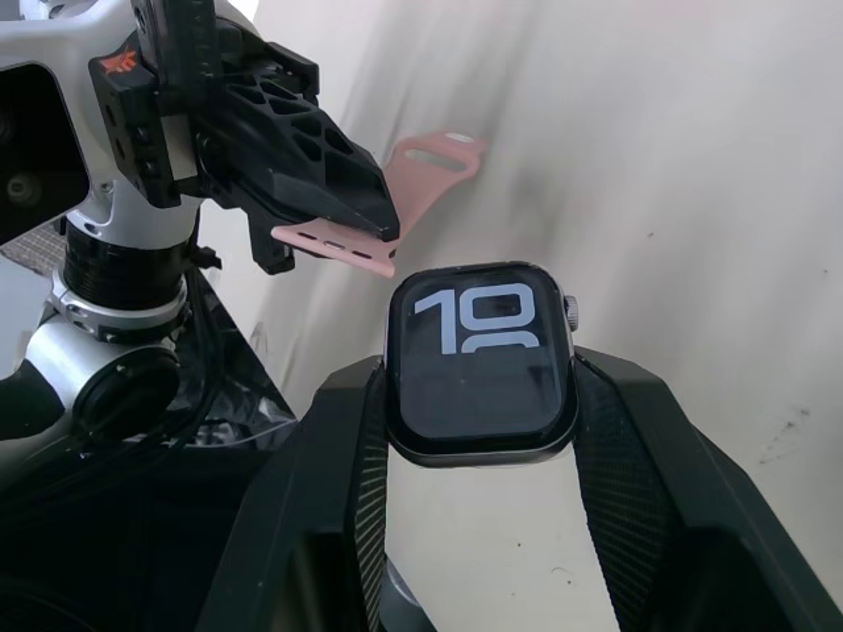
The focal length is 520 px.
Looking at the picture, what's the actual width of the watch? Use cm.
3
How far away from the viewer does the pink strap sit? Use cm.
14
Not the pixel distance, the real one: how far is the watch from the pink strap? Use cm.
7
